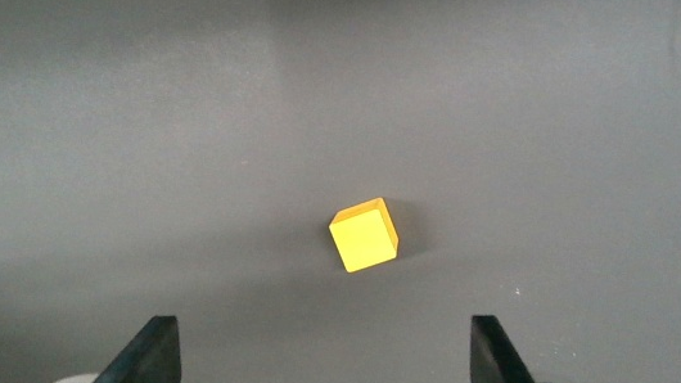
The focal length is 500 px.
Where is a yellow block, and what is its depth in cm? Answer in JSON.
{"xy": [362, 229], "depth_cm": 46.7}
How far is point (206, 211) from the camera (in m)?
0.54
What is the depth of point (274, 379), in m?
0.56
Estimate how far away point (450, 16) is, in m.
0.47
